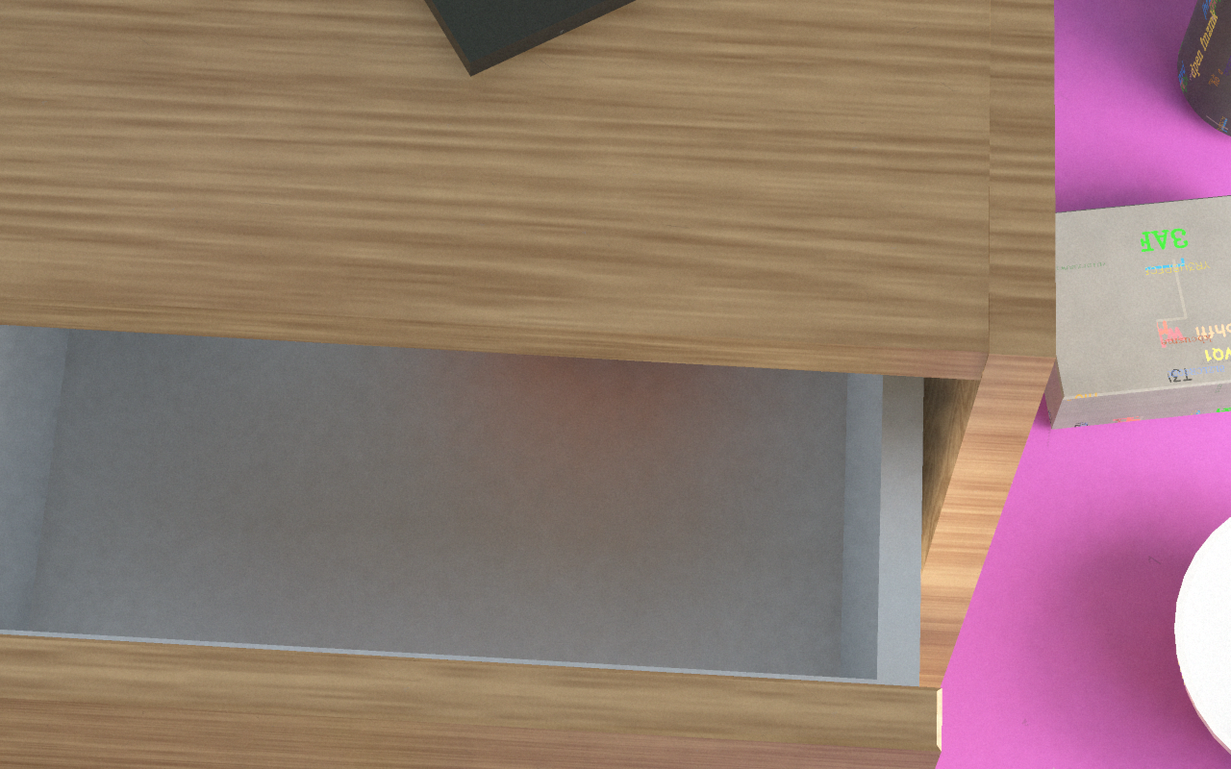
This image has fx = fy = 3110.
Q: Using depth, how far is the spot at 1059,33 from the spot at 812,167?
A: 64.9 centimetres
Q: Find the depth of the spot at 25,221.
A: 58.0 centimetres
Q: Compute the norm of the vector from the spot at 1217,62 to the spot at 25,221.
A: 67.4 centimetres
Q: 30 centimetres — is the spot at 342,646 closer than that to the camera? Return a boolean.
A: false
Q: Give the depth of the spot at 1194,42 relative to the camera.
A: 117.2 centimetres
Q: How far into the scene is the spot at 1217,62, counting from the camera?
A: 115.9 centimetres
